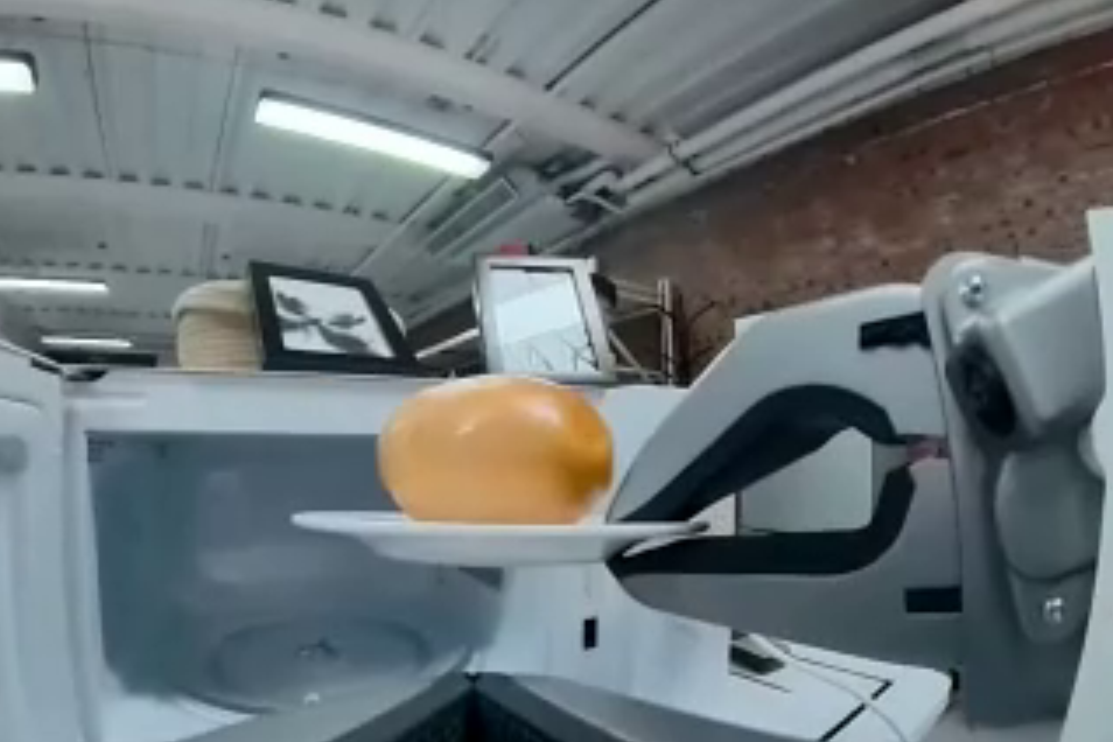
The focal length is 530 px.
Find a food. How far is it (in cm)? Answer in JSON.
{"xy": [495, 453], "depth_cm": 17.0}
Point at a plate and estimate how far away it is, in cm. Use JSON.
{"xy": [456, 537], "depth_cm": 14.3}
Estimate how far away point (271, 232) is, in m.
3.738
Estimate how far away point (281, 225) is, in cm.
365.9
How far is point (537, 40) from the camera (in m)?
2.163
